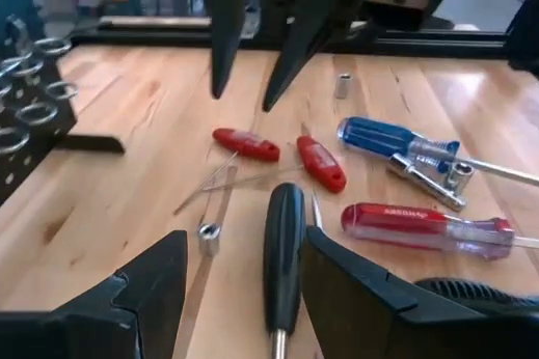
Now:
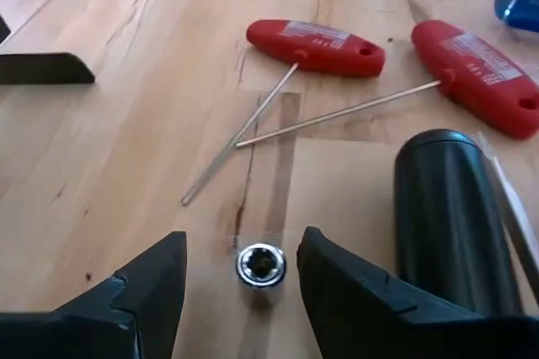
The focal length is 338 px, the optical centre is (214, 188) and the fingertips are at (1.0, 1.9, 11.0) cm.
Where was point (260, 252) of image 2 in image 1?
[211, 226]
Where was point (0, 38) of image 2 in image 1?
[71, 125]
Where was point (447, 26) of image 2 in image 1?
[310, 139]
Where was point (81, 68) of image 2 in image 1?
[118, 145]
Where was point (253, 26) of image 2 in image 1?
[216, 131]
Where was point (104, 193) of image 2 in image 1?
[132, 208]
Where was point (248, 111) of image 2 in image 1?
[210, 173]
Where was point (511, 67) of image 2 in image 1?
[332, 161]
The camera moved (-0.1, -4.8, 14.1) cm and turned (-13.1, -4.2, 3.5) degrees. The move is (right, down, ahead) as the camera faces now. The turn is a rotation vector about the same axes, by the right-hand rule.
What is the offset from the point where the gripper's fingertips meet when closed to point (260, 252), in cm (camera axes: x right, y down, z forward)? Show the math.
Same point in image 1: (211, 226)
Lens distortion: small
Without the rotation = (211, 226) rotated by (13.1, 4.2, -3.5) degrees = (236, 148)
Shift in y = 148 - 252 = -104 px
Pixels from centre = 148 - 188 = -40 px
Depth = (focal length * move down - pixels from centre * move ahead) / shift = (338 * (-4.8) - (-40) * 14.1) / (-104) = (-1622.4 - (-564)) / (-104) = -1058.4 / (-104) = 10.2 cm
Right of the camera = (x - centre x) * depth / focal length = (260 - 214) * 10.2 / 338 = 1.4 cm
Down from the camera = (y - centre y) * depth / focal length = (252 - 188) * 10.2 / 338 = 1.9 cm
Offset = (right, down, depth) - fingertips = (1.4, 1.9, 10.2) - (1.0, 1.9, 11.0) = (0.4, 0.0, -0.8) cm
Would closing now pinch that exact spot? yes
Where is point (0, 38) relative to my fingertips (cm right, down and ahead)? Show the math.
Same point in image 1: (71, 125)
Lens distortion: small
Without the rotation = (71, 125) rotated by (13.1, 4.2, -3.5) degrees = (85, 52)
Shift in x = 85 - 0 = 85 px
Pixels from centre = 85 - 214 = -129 px
Depth = (focal length * move right - pixels from centre * move ahead) / shift = (338 * (-0.1) - (-129) * 14.1) / 85 = (-33.8 - (-1818.9)) / 85 = 1785.1 / 85 = 21.0 cm
Right of the camera ≈ -13.5 cm
Down from the camera ≈ -9.5 cm
Offset = (right, down, depth) - fingertips = (-13.5, -9.5, 21.0) - (1.0, 1.9, 11.0) = (-14.5, -11.4, 10.0) cm
Would closing now pinch that exact spot? no
